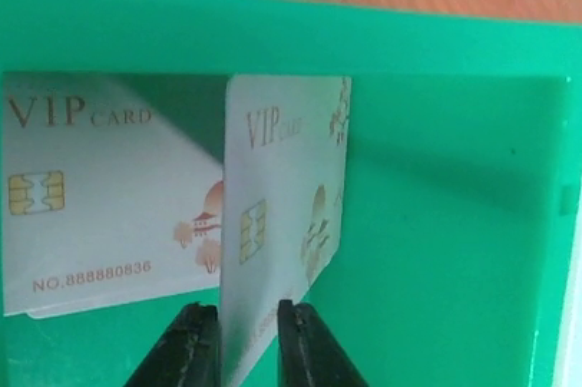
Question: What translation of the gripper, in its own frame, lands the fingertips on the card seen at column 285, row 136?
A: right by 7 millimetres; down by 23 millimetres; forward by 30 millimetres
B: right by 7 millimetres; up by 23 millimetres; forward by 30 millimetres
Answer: B

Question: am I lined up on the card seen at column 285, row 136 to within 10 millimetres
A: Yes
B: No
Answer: B

